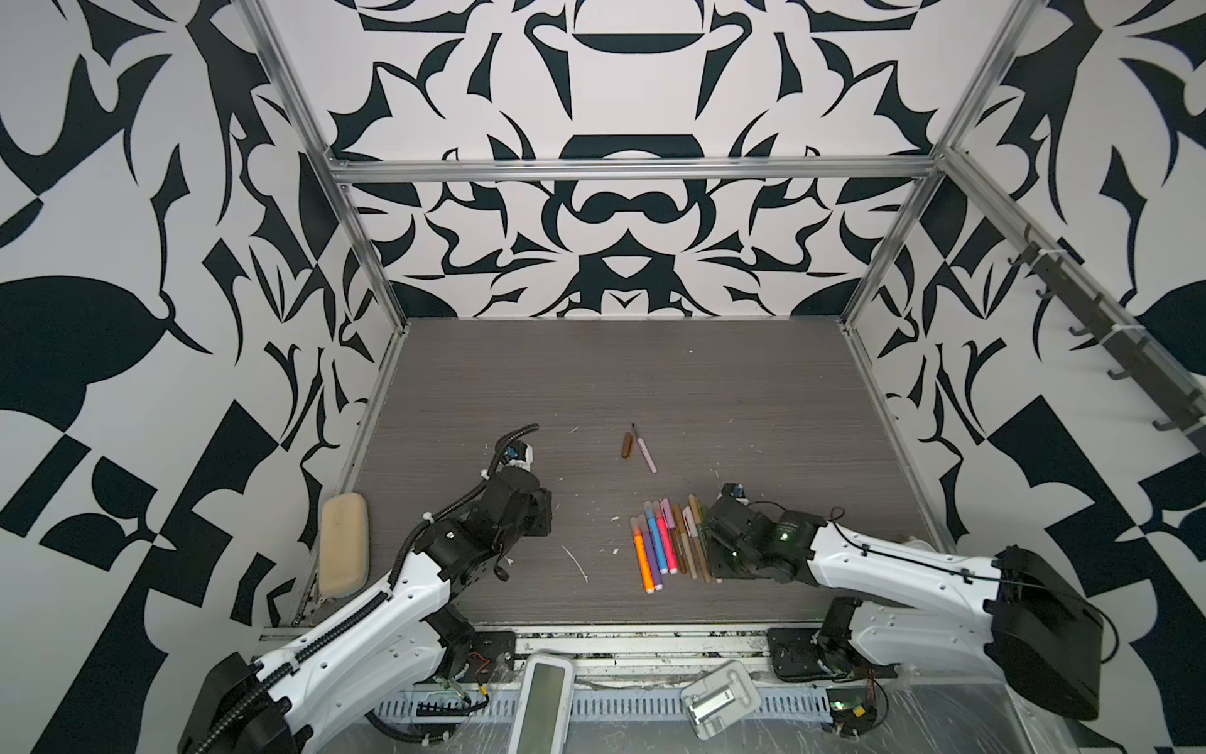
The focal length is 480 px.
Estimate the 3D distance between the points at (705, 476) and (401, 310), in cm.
87.6
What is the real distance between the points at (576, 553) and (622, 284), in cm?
64.9
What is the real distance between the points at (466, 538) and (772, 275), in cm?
95.2
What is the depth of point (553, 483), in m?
0.950
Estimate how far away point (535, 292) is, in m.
1.210
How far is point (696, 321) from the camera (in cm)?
127.3
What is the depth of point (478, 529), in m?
0.619
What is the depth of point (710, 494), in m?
0.929
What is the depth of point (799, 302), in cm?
124.2
